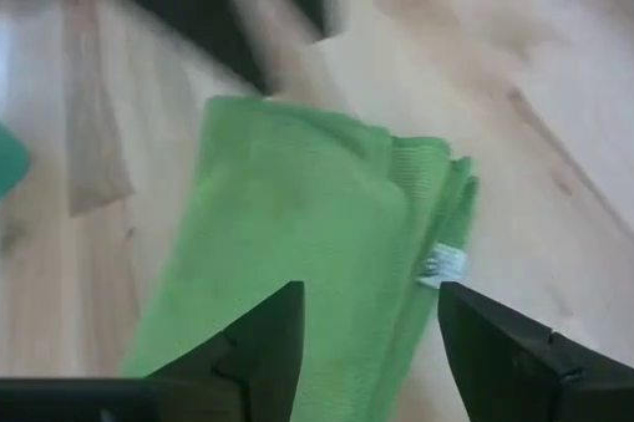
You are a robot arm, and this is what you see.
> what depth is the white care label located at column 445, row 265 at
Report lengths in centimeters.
18.6 cm
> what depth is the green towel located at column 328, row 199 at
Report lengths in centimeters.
17.5 cm
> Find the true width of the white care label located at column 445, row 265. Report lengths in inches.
0.7 in
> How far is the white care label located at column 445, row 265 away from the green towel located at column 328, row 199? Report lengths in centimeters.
6.2 cm
